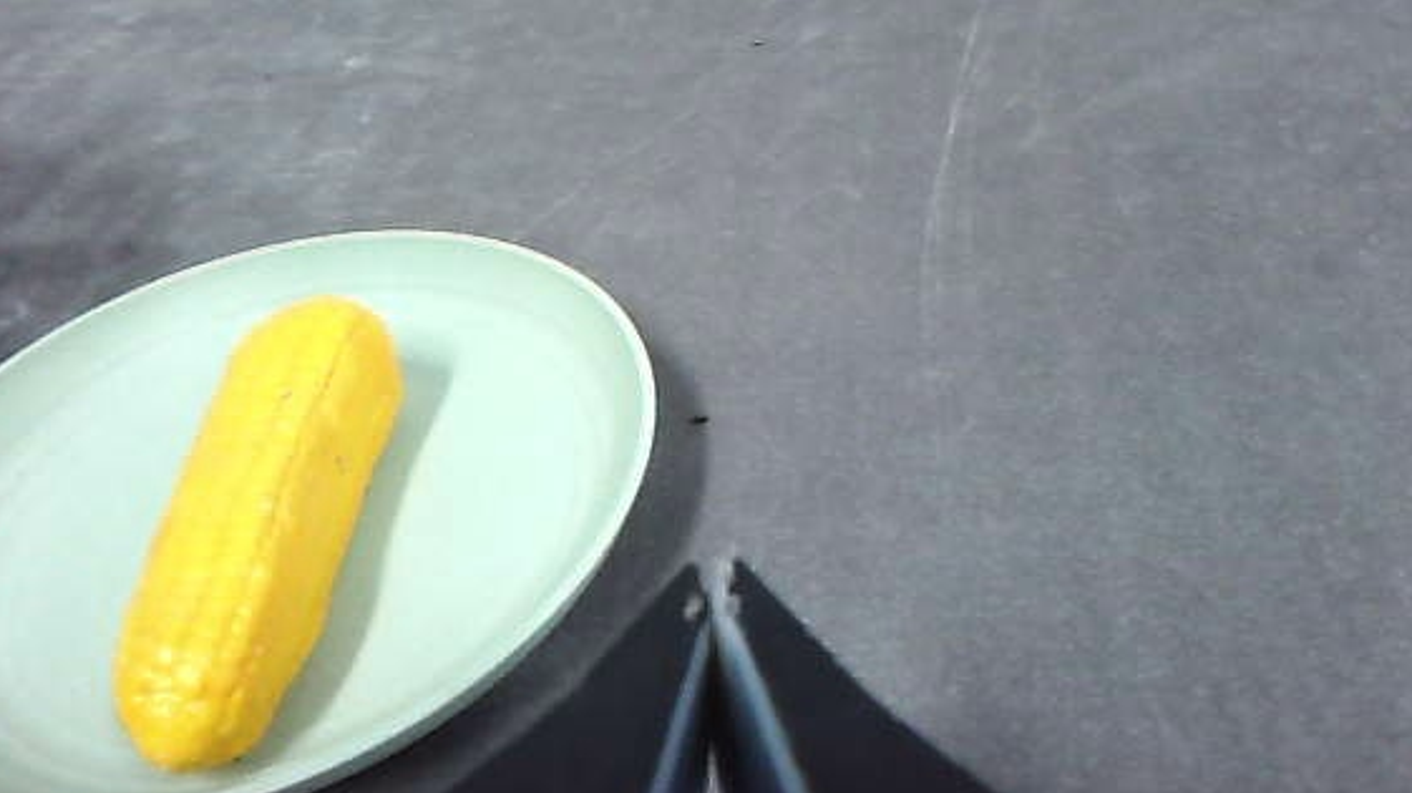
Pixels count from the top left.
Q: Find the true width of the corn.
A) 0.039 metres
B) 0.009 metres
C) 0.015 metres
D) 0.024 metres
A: A
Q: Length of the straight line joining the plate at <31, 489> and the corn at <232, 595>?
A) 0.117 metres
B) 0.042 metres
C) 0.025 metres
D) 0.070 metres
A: A
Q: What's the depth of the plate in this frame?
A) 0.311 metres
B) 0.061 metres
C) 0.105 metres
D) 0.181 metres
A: A
